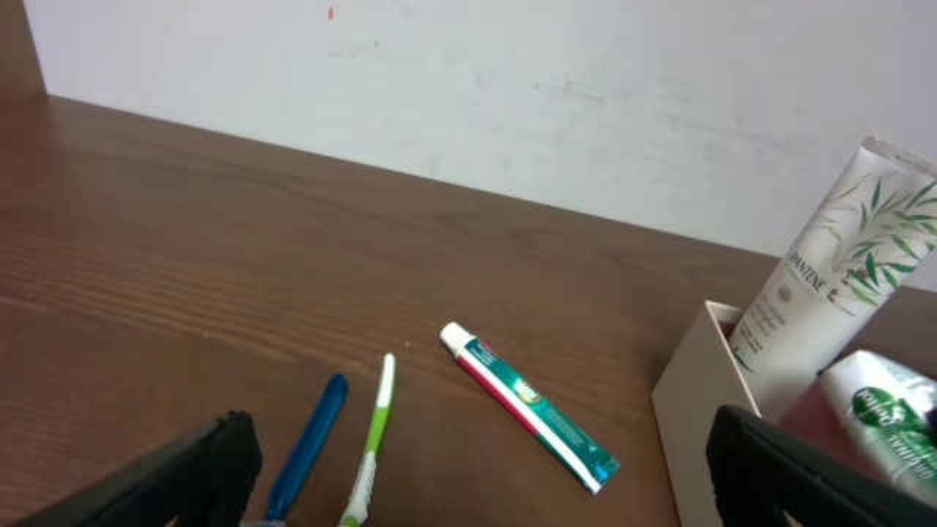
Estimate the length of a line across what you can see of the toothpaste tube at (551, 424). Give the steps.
True size ≈ 14.5 cm
Edge pixels: (448, 324), (607, 479)
Apparent size = √((607 − 448)² + (479 − 324)²) = 222 px
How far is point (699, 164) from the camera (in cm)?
57.4
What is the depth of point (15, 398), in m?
0.254
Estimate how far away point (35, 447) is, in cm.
23.5
